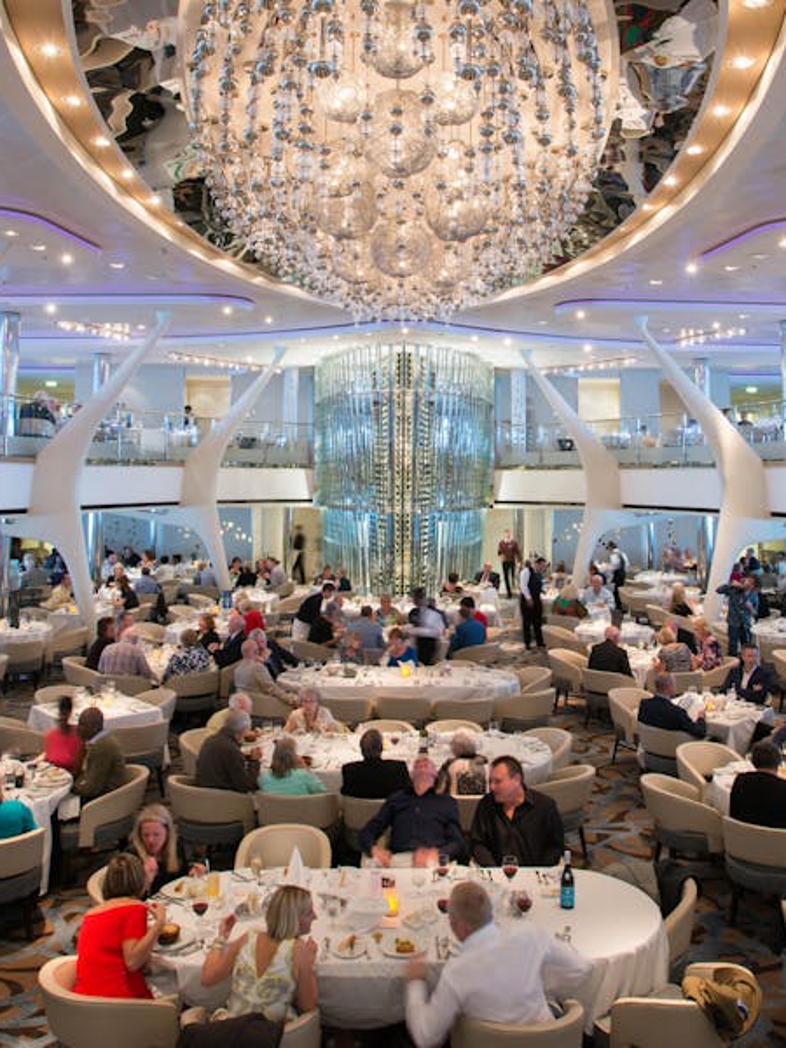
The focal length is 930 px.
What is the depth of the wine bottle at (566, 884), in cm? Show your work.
Edge pixels: (567, 852), (567, 910)
Actual size ≈ 29.0 cm
Size in pixels = 910 - 852 = 58 px
Depth = focal length * actual size / size in pixels = 930 * 29.0 / 58 = 465.0 cm
